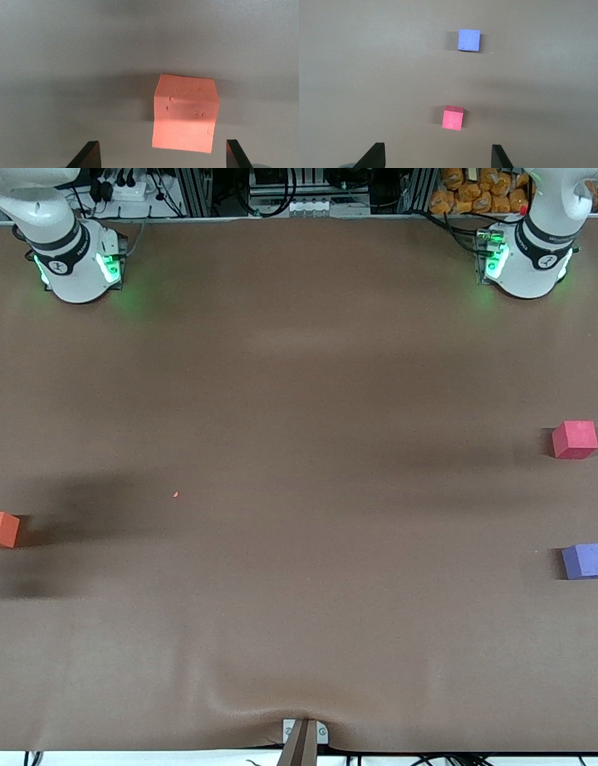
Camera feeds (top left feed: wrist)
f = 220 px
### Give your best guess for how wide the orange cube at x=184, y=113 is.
0.06 m.

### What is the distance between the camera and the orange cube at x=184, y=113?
0.22 m.

